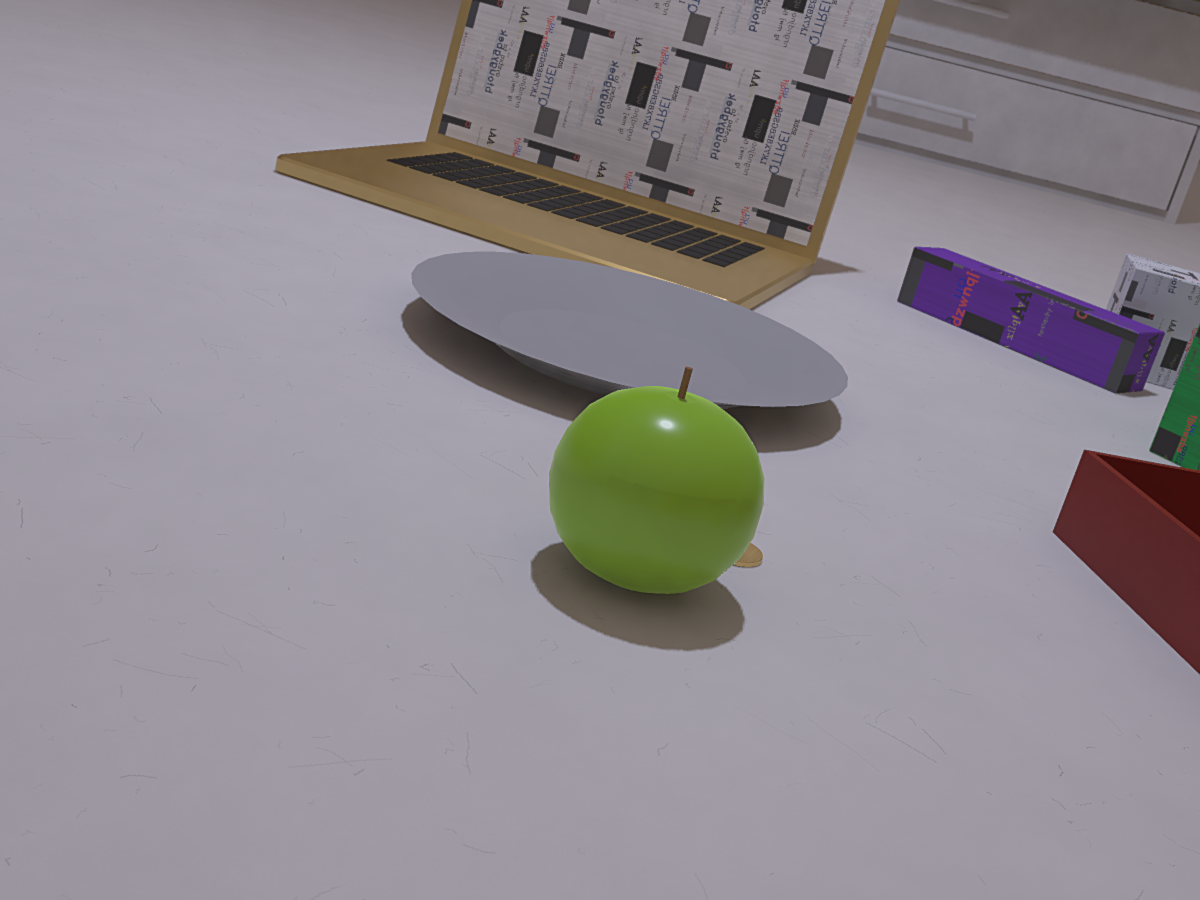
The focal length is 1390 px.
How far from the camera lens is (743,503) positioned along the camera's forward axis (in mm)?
437

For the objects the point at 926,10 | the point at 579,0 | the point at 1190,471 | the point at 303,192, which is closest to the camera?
the point at 1190,471

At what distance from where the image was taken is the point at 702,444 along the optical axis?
0.431 meters

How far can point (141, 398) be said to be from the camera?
0.515 m

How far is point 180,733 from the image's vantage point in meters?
0.329

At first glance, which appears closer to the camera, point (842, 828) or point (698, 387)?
point (842, 828)

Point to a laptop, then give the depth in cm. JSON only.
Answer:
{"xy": [637, 135], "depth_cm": 107.4}

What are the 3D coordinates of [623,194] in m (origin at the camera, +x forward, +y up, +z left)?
(1.083, 0.199, -0.018)

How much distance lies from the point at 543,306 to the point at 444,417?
198 millimetres

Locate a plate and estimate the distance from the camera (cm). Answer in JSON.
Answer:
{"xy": [626, 330], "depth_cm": 75.4}

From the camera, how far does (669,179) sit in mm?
1070

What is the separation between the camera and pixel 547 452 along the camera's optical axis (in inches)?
22.16

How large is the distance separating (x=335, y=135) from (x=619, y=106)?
0.234m

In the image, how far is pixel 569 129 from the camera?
3.579 feet

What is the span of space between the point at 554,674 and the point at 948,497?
0.293m

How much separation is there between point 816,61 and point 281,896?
2.821 ft

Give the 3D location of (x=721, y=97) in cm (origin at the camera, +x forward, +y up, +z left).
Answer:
(105.0, 26.6, -9.2)

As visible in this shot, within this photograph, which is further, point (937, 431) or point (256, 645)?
point (937, 431)

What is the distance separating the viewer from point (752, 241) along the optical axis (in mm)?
1055
